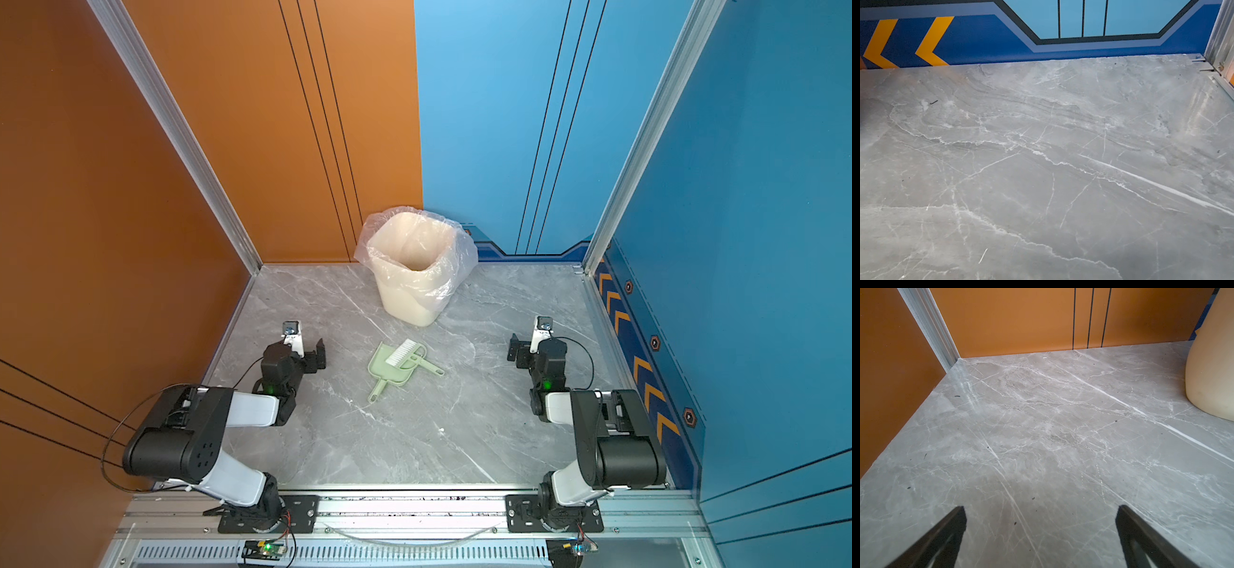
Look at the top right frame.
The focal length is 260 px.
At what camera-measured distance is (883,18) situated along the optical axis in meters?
0.410

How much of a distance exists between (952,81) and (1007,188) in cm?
20.9

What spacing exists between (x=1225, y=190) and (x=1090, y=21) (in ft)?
1.005

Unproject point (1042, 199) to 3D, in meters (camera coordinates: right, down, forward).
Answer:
(-0.004, 0.050, 0.225)

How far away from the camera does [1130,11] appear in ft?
1.342

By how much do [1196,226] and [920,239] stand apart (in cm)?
22.3

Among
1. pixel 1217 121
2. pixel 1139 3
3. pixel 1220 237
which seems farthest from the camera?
pixel 1139 3

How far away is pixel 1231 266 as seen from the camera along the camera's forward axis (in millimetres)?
173

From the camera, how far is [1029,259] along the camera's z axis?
0.612 ft

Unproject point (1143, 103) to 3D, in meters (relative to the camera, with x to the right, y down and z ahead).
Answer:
(0.120, -0.042, 0.320)

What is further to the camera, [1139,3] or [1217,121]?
[1139,3]

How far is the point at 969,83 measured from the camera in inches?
14.70

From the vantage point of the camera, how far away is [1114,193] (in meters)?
0.225

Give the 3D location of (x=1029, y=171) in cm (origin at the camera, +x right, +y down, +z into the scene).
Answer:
(-1.7, 2.9, 25.0)

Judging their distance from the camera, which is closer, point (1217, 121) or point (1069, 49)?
point (1217, 121)

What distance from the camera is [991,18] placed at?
41.2cm

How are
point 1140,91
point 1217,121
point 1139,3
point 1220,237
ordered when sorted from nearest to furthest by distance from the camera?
point 1220,237, point 1217,121, point 1140,91, point 1139,3

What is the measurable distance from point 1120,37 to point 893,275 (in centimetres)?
42.2

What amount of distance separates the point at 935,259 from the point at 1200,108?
31.7 cm

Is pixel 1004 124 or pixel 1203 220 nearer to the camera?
pixel 1203 220

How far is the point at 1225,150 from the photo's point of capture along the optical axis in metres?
0.255

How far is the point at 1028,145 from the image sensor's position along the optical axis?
0.276 metres

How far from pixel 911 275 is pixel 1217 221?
0.793 ft
